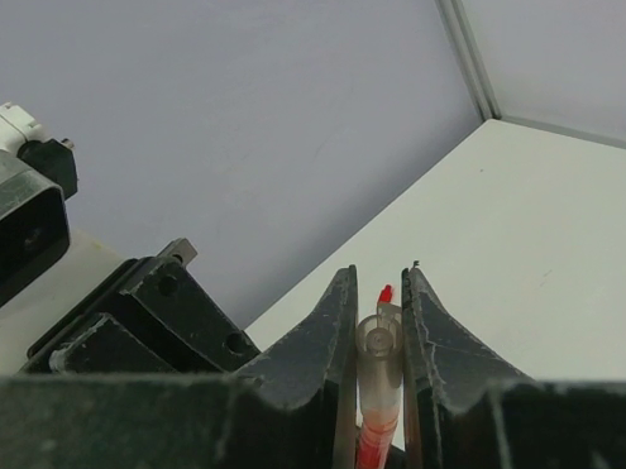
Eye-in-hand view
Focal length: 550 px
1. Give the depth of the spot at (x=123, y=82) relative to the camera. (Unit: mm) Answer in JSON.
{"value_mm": 705}
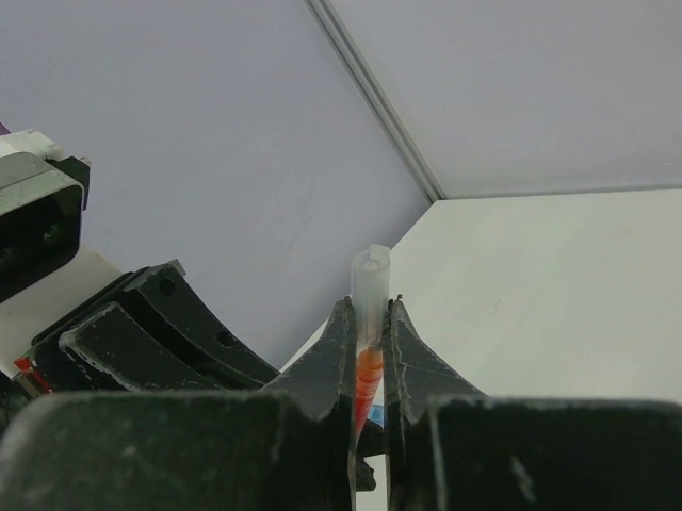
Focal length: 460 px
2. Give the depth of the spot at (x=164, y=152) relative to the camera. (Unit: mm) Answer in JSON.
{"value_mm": 734}
